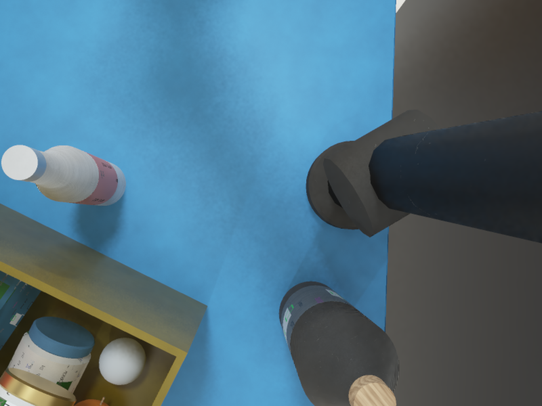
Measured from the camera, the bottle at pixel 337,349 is 368 mm away.
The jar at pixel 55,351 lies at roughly 510 mm from the camera.
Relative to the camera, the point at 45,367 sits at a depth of 506 mm.
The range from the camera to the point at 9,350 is 601 mm.
